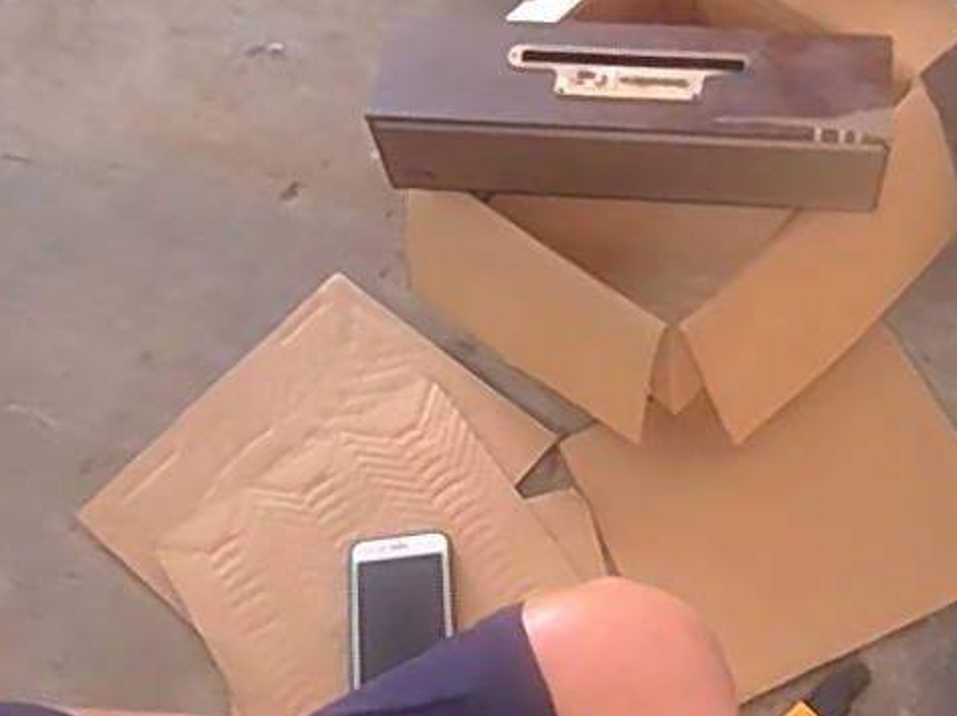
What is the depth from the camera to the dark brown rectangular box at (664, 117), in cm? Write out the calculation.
Edge pixels: (366, 104), (893, 124)
Physical size parallel to the image plane ≈ 39.3 cm
Size in pixels = √((893 - 366)² + (124 - 104)²) = 527 px
Focal length ≈ 1150 px
Distance = focal length × physical size / size in pixels = 1150 × 39.3 / 527 = 85.8 cm
